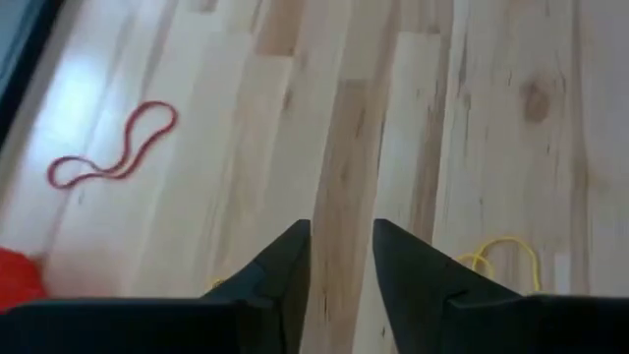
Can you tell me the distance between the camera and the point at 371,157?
0.248m

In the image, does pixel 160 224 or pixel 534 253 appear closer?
pixel 534 253

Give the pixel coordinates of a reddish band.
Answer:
(119, 175)

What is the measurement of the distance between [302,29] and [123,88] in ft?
0.596

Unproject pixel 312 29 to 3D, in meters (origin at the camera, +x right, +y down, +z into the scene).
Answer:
(-0.004, -0.135, 0.287)

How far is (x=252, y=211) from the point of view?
0.253 m

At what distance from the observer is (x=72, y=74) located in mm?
322

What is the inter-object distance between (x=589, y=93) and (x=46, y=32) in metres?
0.511

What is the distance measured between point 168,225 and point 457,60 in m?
0.272

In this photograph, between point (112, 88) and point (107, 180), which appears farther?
point (112, 88)

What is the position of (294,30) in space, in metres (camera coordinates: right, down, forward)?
(-0.020, -0.136, 0.290)

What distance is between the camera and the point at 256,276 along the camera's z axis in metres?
0.066

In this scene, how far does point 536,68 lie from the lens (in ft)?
0.799

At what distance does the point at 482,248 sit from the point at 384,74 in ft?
0.504

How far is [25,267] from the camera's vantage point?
26.3cm

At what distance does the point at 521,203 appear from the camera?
222 mm

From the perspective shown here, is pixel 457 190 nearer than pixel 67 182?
Yes

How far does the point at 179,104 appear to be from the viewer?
0.290 metres
